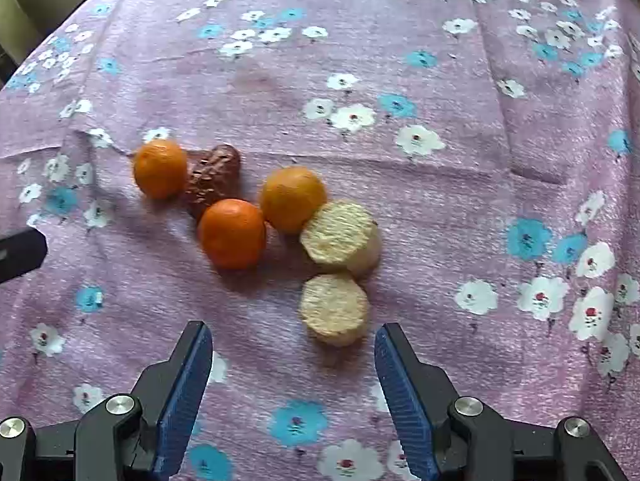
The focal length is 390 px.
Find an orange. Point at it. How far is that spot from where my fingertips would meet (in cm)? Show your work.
Where the fingertips would meet: at (294, 335), depth ≈ 12.9 cm
Orange: at (232, 226), depth ≈ 17.5 cm
Ahead = object depth - fingertip depth = 17.5 - 12.9 = 4.6 cm
Right of the fingertips ≈ -2.8 cm
Down from the fingertips ≈ -3.8 cm
Straight-line distance = √(ahead² + right² + down²) = √(4.6² + (-2.8)² + (-3.8)²) = 6.6 cm
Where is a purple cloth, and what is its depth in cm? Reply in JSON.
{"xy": [552, 147], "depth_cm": 18.3}
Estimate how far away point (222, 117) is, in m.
0.251
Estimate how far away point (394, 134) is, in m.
0.211
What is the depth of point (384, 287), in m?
0.171
